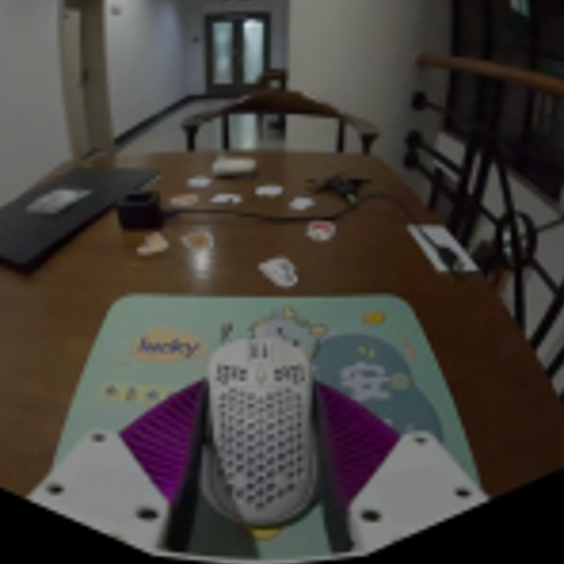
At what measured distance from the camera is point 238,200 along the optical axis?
1.504 feet

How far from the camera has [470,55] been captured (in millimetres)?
3904

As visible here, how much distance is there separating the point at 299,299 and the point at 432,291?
0.14 meters

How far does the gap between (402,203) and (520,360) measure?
1.010ft

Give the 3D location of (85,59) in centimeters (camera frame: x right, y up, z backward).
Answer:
(-218.9, 251.7, -263.1)

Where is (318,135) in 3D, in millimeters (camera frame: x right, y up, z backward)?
(210, 809, -1720)

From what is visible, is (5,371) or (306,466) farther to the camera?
(5,371)

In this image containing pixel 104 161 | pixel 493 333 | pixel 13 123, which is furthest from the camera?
pixel 13 123

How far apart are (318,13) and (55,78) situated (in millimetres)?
2273

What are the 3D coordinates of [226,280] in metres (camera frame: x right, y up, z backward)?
(-0.052, 0.002, -0.313)

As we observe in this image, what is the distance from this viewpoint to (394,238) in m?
0.39

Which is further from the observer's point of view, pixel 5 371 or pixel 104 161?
pixel 104 161

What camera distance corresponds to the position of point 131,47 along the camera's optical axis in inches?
128.47

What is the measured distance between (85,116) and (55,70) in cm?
118.3

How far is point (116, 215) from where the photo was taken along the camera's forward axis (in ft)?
1.37

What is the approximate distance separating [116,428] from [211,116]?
1.15 metres

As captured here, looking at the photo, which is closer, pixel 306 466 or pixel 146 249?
pixel 306 466

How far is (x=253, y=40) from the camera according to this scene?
5.50 metres

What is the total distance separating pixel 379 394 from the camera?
21.5cm

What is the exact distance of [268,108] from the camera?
1.22 m

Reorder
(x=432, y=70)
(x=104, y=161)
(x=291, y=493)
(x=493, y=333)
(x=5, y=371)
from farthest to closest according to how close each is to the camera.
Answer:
(x=432, y=70) > (x=104, y=161) > (x=493, y=333) > (x=5, y=371) > (x=291, y=493)

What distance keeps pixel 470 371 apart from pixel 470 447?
7.1 cm

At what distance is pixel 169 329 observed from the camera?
10.07 inches
